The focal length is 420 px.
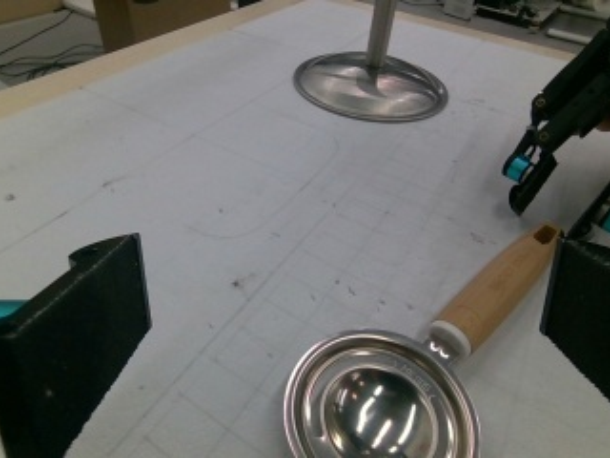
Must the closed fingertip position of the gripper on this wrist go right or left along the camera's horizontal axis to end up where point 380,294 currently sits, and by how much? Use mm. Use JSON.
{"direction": "right", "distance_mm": 30}

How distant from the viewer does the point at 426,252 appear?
0.239m

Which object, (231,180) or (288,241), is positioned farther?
(231,180)

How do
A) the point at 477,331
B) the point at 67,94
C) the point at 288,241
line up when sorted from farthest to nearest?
the point at 67,94 → the point at 288,241 → the point at 477,331

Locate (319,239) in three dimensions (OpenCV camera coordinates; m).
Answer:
(0.008, 0.006, 0.241)

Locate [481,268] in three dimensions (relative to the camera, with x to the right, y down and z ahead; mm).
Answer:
(100, 22, 234)

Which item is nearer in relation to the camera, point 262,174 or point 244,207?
point 244,207

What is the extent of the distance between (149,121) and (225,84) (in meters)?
0.088

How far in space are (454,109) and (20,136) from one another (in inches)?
13.89

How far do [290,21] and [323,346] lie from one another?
1.509 feet

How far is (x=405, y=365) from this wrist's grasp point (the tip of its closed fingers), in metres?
0.090

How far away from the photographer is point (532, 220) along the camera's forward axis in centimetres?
27.0

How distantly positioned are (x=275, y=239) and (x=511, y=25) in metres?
3.212

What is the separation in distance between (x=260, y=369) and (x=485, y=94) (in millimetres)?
358

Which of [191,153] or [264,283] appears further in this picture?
[191,153]

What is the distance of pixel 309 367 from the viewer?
0.580 ft

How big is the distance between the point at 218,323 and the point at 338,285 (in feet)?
0.211

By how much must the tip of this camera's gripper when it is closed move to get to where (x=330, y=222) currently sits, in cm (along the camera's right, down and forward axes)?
(0.6, -1.2, 13.8)

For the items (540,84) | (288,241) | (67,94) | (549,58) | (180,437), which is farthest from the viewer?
(549,58)

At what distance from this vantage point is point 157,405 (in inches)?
6.46

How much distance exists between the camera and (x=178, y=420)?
161 millimetres

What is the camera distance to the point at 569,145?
34.5cm

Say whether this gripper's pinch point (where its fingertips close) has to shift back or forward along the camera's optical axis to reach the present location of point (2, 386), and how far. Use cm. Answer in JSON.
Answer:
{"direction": "back", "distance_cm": 5.8}

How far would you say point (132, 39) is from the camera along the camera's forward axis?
160.5cm

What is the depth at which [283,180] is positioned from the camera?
279 millimetres

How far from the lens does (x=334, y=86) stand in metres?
0.381

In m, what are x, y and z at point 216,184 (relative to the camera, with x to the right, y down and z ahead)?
(-0.058, -0.029, 0.271)
